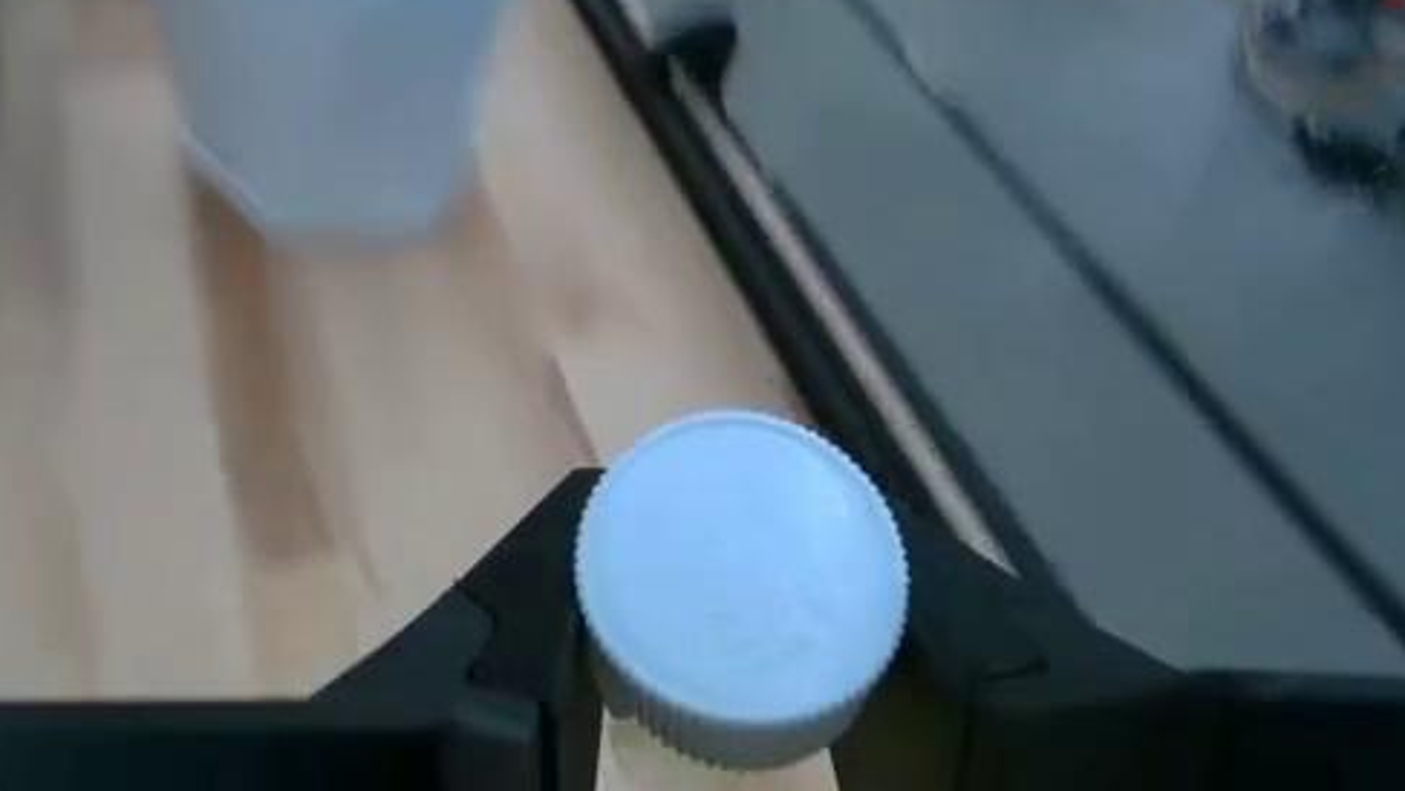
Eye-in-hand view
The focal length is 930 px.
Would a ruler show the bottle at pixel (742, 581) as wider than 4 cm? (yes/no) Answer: No
